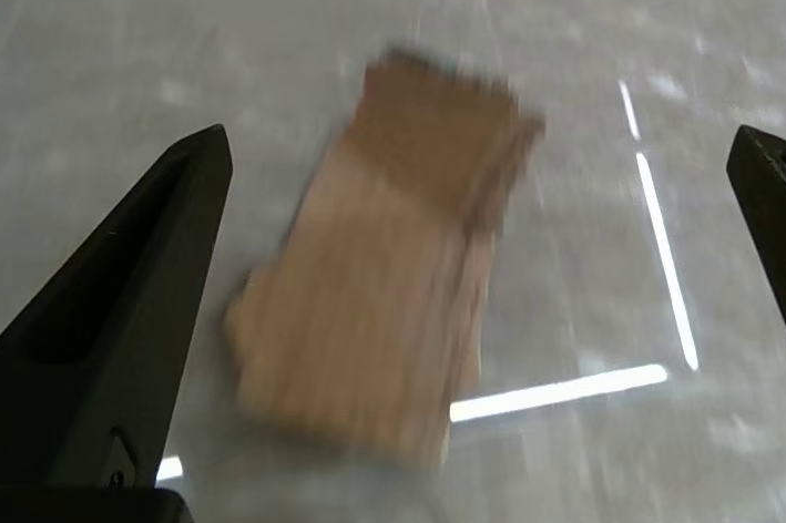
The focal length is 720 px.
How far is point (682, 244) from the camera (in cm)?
24.4
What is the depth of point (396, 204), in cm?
22.3
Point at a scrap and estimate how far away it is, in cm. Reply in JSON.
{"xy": [387, 269], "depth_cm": 21.7}
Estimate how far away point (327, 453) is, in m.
0.199
